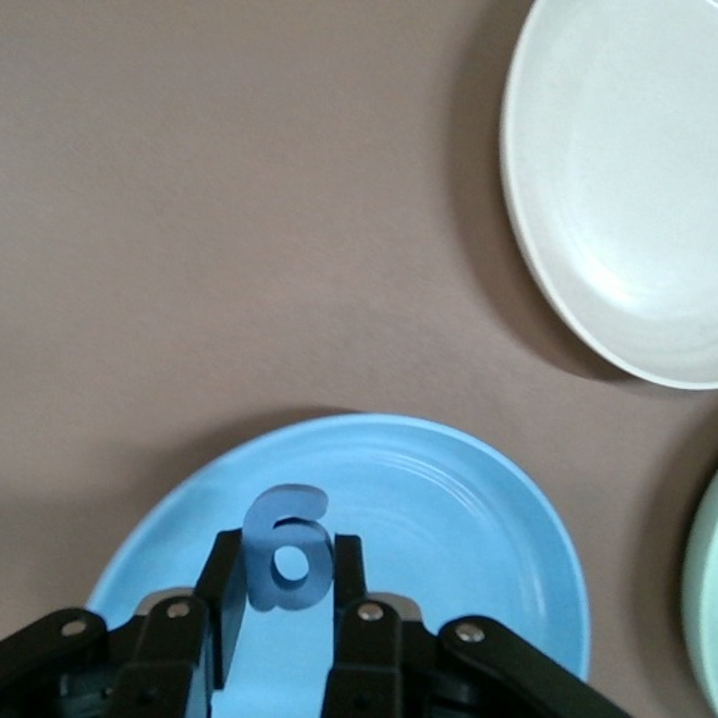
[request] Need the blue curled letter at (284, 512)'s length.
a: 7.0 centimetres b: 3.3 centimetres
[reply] b
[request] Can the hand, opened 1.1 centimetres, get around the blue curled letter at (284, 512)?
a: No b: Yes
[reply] a
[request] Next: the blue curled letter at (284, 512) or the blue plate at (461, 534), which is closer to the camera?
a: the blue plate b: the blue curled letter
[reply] b
